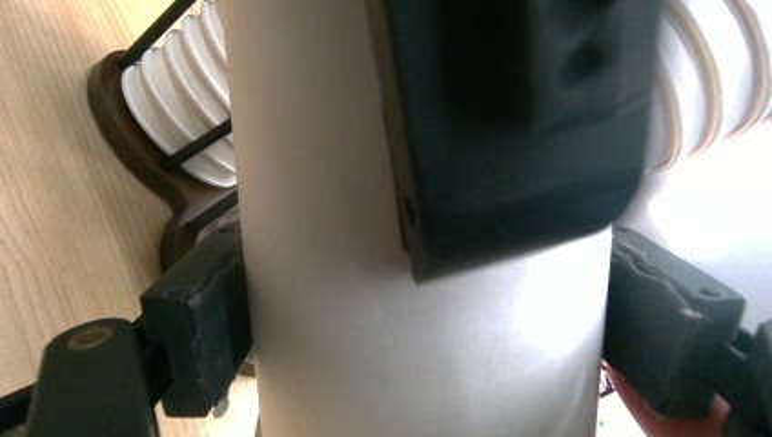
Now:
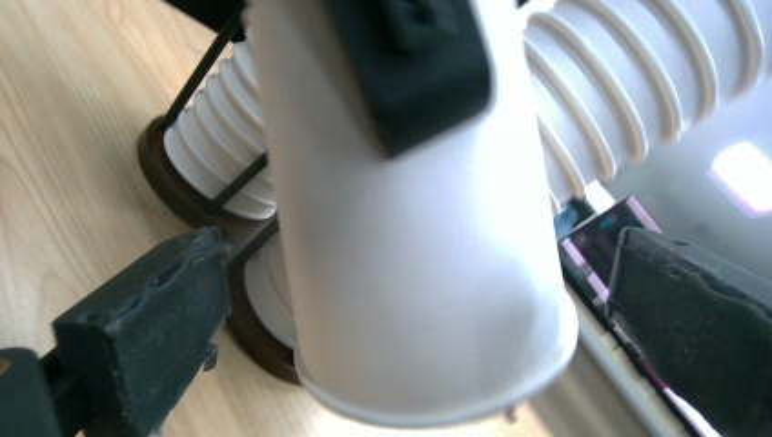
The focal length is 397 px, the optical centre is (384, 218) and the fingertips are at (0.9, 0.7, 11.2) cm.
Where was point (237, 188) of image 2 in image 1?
[201, 147]
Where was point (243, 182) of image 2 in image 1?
[208, 142]
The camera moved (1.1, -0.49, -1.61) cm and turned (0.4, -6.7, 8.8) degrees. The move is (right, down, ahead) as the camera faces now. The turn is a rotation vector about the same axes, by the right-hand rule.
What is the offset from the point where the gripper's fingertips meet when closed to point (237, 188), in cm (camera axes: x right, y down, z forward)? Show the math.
Same point in image 1: (201, 147)
Lens distortion: small
With the camera's turn undone = (201, 147) rotated by (-0.4, 6.7, -8.8) degrees = (247, 177)
Parallax in y = 177 - 188 = -11 px
Pixels from centre = 177 - 218 = -41 px
Depth = (focal length * move down - pixels from centre * move ahead) / parallax = (397 * (-0.49) - (-41) * (-1.61)) / (-11) = (-194.53 - 66.01) / (-11) = -260.54 / (-11) = 23.7 cm
Right of the camera = (x - centre x) * depth / focal length = (237 - 384) * 23.7 / 397 = -8.8 cm
Down from the camera = (y - centre y) * depth / focal length = (188 - 218) * 23.7 / 397 = -1.8 cm
From the fingertips = (right, down, depth) - fingertips = (-8.8, -1.8, 23.7) - (0.9, 0.7, 11.2) = (-9.7, -2.5, 12.5) cm
Between the fingers? no
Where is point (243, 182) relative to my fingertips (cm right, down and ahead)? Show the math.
Same point in image 1: (208, 142)
Lens distortion: small, but the parallax is too slight for a reliable depth
Estimated depth ≈ 22.7 cm
Right of the camera = (x - centre x) * depth / focal length = (243 - 384) * 22.7 / 397 = -8.1 cm
Down from the camera = (y - centre y) * depth / focal length = (182 - 218) * 22.7 / 397 = -2.1 cm
From the fingertips = (right, down, depth) - fingertips = (-8.1, -2.1, 22.7) - (0.9, 0.7, 11.2) = (-9.0, -2.8, 11.5) cm
Between the fingers? no
